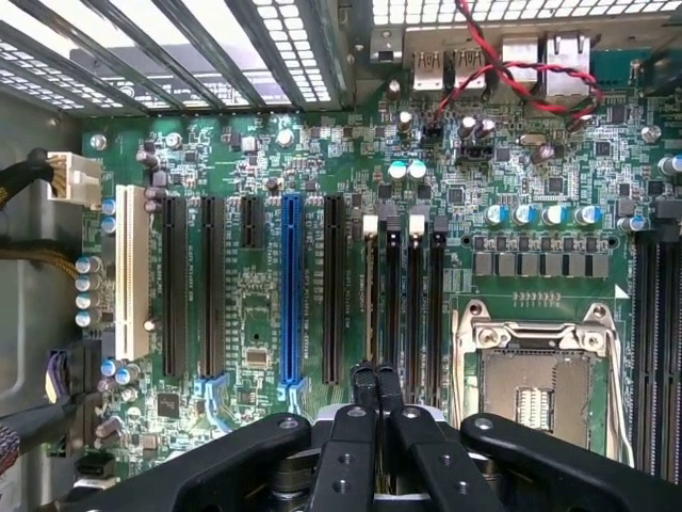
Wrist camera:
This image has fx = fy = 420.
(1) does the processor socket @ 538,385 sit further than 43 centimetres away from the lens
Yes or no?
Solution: No
